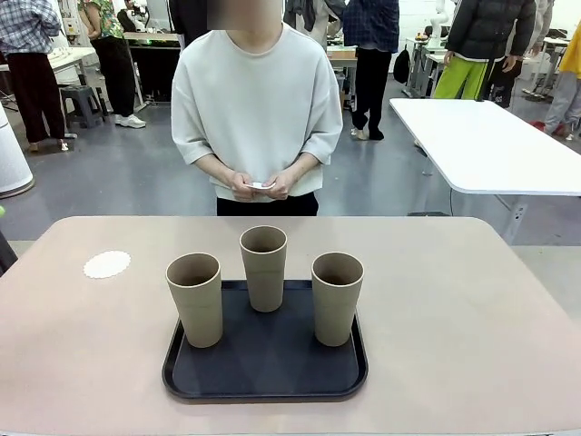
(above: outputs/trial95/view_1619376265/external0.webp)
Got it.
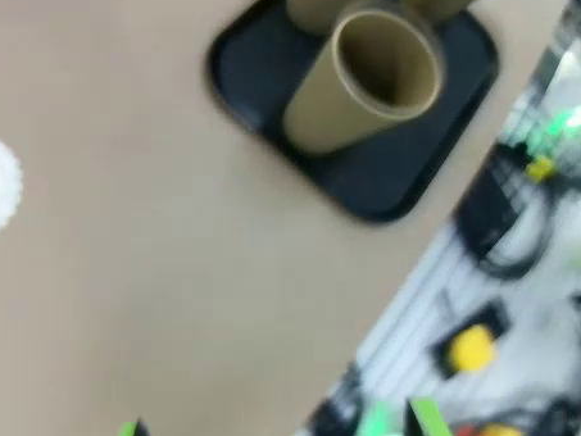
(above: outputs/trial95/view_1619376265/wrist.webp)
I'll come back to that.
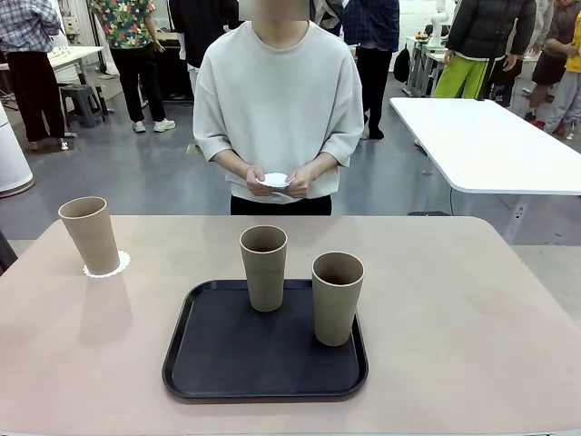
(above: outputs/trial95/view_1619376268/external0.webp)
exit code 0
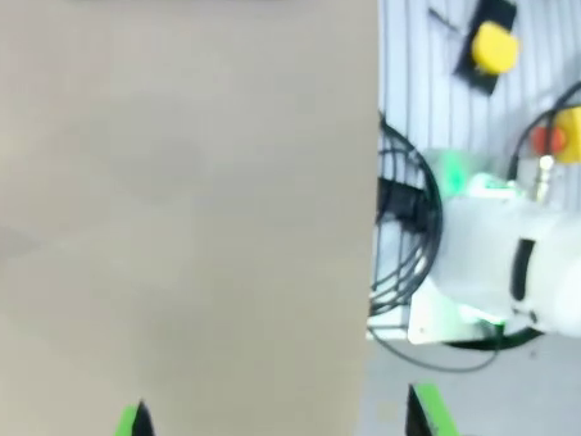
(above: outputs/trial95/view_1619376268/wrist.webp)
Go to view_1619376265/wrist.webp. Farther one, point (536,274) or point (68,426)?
point (536,274)

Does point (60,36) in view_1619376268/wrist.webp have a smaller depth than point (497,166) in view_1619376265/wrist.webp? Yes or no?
yes

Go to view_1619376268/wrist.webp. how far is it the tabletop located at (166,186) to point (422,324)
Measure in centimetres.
around 35.6 centimeters

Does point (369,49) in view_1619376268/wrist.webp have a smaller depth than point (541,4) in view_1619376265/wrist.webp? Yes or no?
yes

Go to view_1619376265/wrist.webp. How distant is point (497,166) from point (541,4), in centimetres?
around 27.4 centimeters

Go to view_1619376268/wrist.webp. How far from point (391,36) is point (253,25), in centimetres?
around 23.7 centimeters

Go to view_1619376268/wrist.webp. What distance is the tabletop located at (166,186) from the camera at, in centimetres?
around 36.7 centimeters

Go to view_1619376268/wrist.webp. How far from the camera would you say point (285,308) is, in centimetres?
around 39.3 centimeters

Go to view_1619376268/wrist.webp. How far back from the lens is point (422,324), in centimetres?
around 55.1 centimeters

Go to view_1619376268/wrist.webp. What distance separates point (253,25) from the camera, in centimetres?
around 36.9 centimeters

